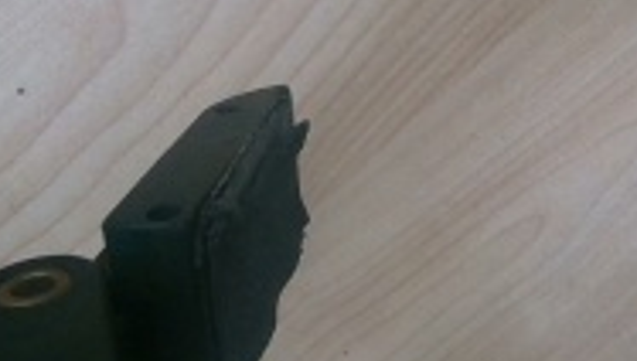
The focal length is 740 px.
I need the actual distance from the point at (393, 144) to the point at (597, 42), not the on-screen one. A rough figure will do.
Roughly 7 cm

Please determine how far apart the point at (76, 28) and the point at (321, 236) are. A rough figure will do.
Roughly 9 cm

Please tell me the depth of the point at (151, 131) as seen from the camera. A rough figure will do.
Roughly 23 cm

